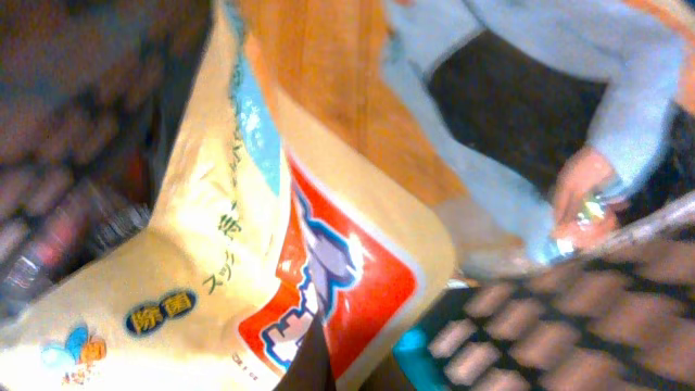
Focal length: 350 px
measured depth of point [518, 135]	20.7 centimetres
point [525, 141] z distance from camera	20.7 centimetres
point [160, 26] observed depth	15.1 centimetres
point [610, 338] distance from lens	16.3 centimetres
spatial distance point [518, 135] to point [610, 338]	11.4 centimetres
